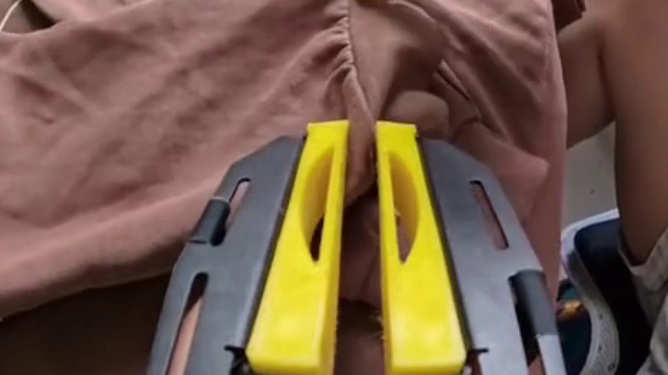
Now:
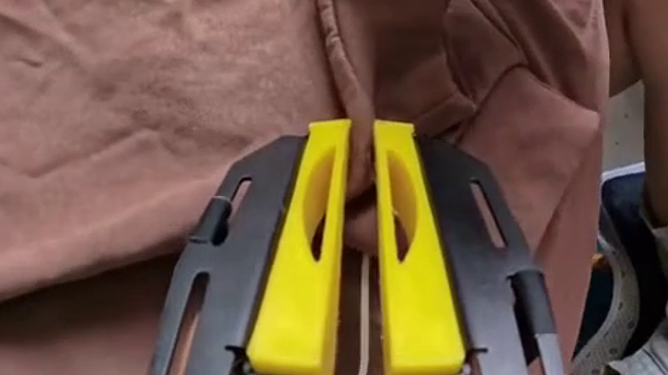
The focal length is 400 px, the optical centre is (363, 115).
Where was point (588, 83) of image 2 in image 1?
[543, 133]
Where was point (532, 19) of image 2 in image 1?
[487, 76]
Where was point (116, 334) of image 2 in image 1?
[95, 365]
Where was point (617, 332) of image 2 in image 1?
out of view
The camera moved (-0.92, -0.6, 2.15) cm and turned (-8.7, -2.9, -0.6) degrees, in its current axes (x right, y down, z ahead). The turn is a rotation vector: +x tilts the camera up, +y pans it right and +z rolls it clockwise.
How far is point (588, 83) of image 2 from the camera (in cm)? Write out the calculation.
In image 1: (543, 133)
Lens distortion: too large to triangulate
Depth ≈ 26.9 cm
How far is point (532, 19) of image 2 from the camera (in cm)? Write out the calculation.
In image 1: (487, 76)
Lens distortion: too large to triangulate
Depth ≈ 26.5 cm
